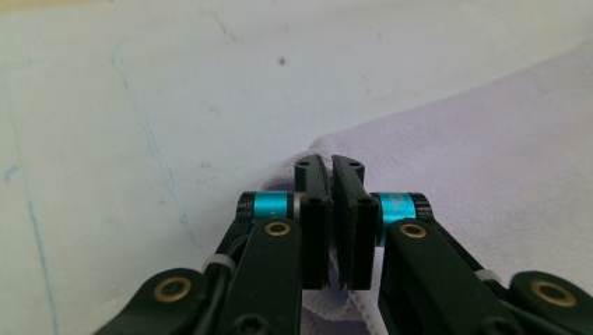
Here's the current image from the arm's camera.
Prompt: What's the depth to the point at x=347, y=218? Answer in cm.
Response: Approx. 8.4 cm.

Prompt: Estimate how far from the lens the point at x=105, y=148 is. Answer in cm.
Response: Approx. 14.5 cm.

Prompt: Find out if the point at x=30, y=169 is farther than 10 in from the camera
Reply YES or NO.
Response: NO.

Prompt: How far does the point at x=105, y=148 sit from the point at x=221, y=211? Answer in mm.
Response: Approx. 65 mm.

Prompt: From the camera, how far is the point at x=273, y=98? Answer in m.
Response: Approx. 0.178 m.

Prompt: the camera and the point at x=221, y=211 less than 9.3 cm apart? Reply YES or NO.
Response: NO.

